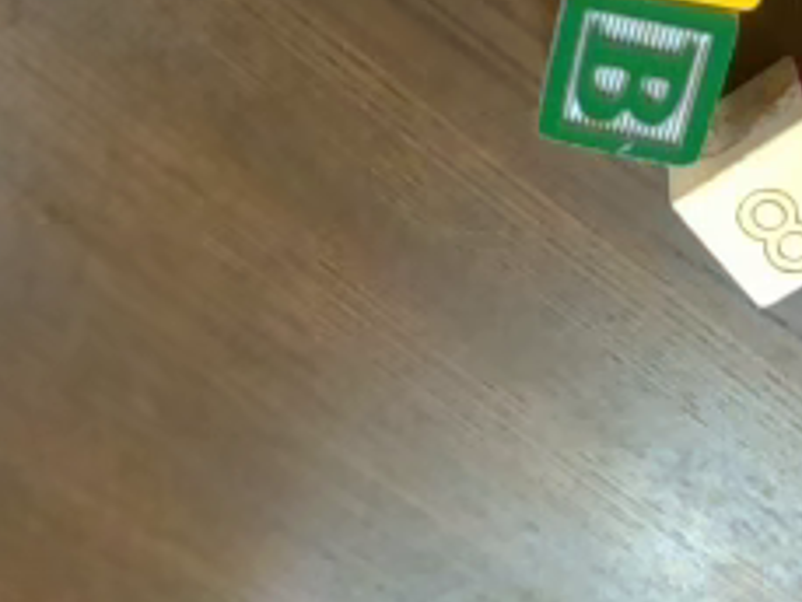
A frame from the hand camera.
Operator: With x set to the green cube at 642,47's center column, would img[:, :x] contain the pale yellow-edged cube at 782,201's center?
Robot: no
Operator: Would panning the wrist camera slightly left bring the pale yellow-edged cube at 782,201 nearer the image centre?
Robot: no
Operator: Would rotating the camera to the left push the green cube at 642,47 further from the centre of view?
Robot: yes
